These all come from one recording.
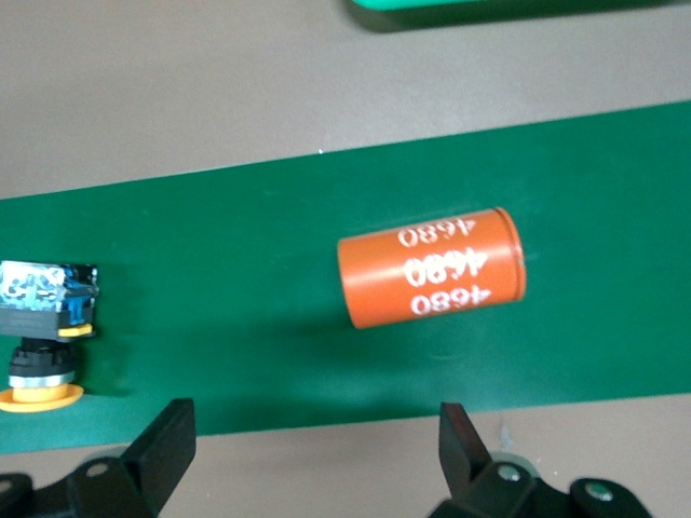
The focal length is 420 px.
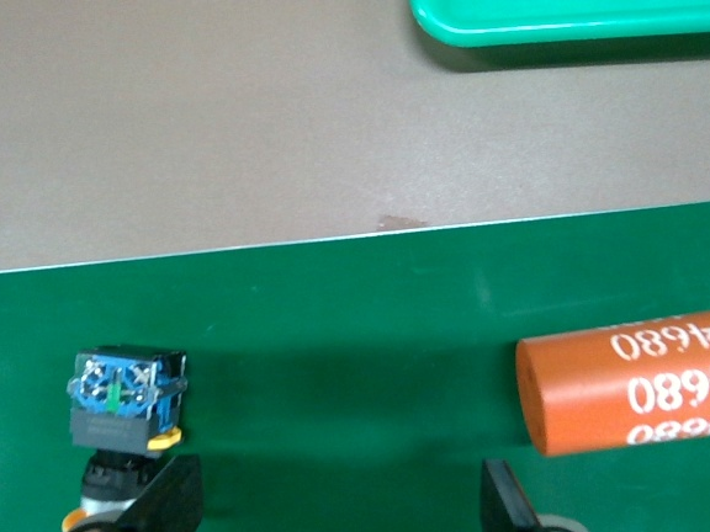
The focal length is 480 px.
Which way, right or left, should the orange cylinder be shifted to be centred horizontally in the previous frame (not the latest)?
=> left
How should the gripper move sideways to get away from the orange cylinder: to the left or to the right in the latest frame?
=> left
